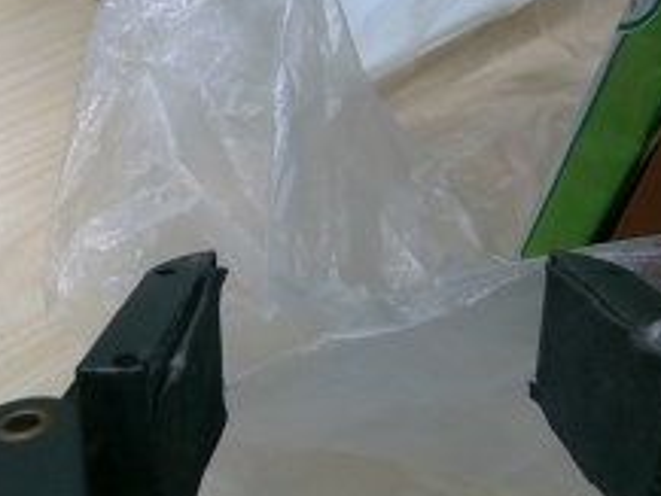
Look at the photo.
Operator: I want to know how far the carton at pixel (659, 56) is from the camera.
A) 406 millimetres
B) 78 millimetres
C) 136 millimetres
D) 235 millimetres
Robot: C)
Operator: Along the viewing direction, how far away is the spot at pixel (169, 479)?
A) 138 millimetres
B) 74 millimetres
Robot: B)
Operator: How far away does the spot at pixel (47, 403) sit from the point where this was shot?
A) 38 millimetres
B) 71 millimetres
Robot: B)
